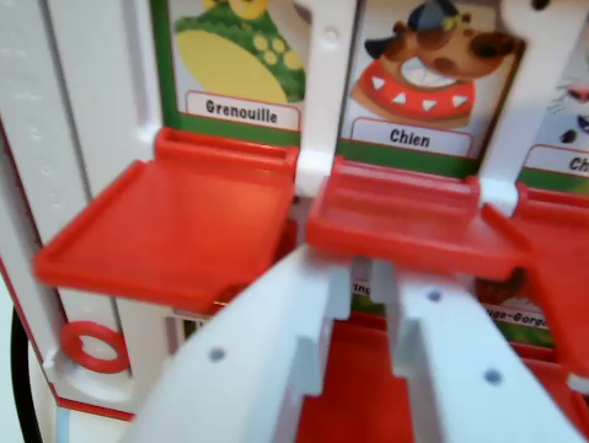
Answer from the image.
Depth reading at the spot at pixel column 351, row 364?
9.2 cm

Depth reading at the spot at pixel column 401, row 228?
6.0 cm

Depth reading at the spot at pixel column 386, row 118?
7.2 cm

Depth reading at the white game board located at column 22, row 121?
8.1 cm

Depth reading at the spot at pixel column 294, row 68?
7.0 cm

Depth reading at the spot at pixel column 293, row 186?
7.2 cm

